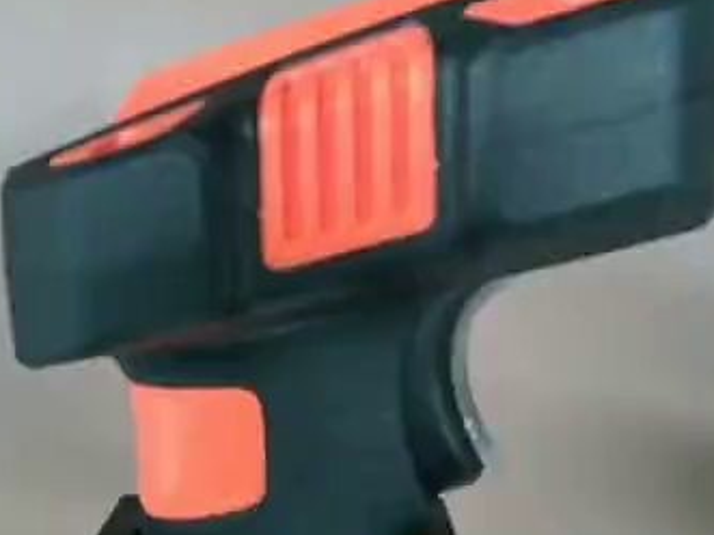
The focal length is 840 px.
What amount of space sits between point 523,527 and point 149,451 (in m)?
0.353

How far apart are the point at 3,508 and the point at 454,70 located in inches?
18.37

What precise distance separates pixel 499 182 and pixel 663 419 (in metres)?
0.371

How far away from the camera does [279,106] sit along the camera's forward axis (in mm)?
97

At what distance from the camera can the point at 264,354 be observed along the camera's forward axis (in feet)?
0.377

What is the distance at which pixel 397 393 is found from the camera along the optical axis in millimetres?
118

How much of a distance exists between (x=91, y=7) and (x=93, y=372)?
201 millimetres

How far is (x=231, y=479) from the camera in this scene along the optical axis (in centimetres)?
12.0

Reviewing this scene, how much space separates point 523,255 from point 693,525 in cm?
38.6

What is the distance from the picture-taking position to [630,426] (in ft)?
1.409

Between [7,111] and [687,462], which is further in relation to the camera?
[7,111]

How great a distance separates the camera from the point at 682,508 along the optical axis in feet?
1.405

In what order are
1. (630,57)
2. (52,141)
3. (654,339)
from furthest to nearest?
1. (52,141)
2. (654,339)
3. (630,57)

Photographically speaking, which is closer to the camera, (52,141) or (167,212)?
(167,212)

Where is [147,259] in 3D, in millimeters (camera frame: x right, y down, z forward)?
(-26, -1, 102)

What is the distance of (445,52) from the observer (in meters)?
0.092

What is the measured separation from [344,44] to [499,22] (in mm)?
18

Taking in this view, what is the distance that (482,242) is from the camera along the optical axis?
0.097 meters

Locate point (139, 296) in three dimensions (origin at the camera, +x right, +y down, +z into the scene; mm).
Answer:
(-27, 4, 104)

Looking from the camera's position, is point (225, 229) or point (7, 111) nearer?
point (225, 229)

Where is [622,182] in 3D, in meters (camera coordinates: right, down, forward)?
(0.029, -0.009, 0.093)

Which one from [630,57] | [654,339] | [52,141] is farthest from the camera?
[52,141]

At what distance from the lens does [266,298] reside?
102mm
